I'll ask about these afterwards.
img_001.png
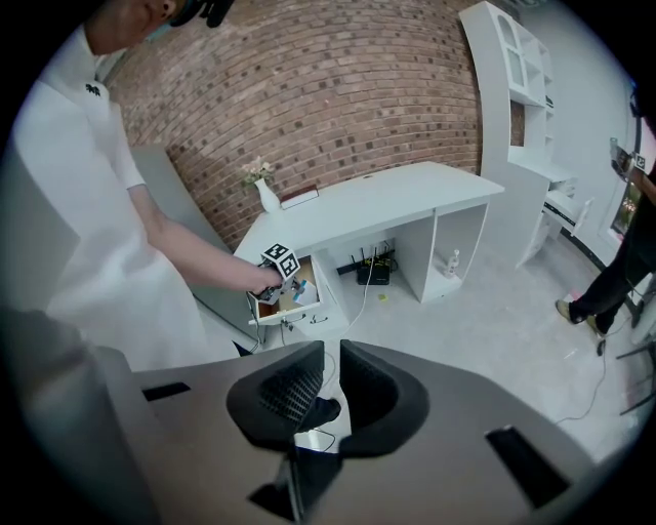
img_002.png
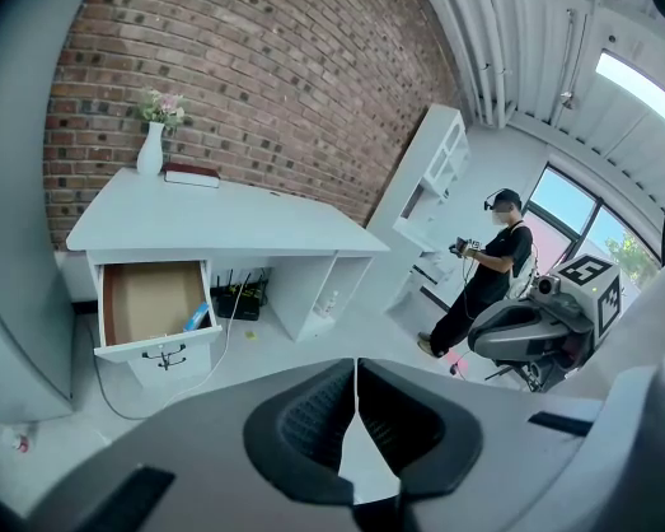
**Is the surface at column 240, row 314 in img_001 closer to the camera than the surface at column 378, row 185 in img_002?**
yes

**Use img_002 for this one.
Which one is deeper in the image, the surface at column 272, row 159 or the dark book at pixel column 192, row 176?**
the surface at column 272, row 159

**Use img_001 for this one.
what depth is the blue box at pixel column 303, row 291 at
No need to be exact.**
approximately 554 mm

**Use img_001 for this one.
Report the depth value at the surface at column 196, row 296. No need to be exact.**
approximately 724 mm

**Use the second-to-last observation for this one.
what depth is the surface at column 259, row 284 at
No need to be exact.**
approximately 339 mm

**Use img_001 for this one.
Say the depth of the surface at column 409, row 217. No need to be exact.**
approximately 521 mm

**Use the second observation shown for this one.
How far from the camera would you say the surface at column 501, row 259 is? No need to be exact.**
approximately 1148 mm

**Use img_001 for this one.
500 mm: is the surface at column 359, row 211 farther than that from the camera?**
yes

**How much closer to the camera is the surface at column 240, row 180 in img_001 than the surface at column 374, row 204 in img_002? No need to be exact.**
1096 mm

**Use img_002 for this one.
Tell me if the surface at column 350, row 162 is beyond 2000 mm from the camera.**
no

